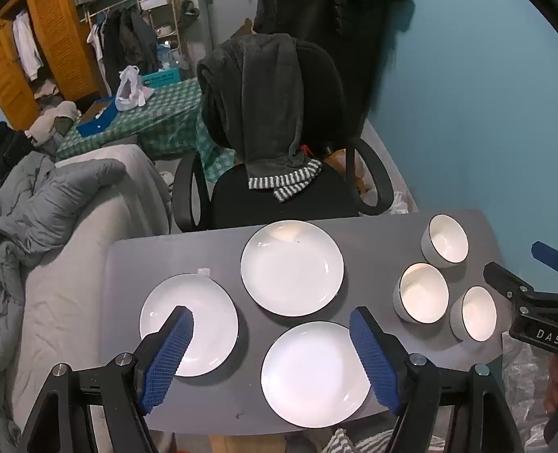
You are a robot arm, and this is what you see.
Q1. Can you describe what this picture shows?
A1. Three white plates and three white cups sit on a grey table in a cluttered room, with a black office chair behind it and your gripper in the foreground.

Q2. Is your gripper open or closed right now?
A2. It is open, with its two fingers spread apart.

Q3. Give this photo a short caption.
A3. White plates and cups on grey table

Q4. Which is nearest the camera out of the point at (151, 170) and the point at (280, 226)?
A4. the point at (280, 226)

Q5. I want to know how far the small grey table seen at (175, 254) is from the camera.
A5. 44.3 centimetres

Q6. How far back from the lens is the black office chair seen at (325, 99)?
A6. 68.8 centimetres

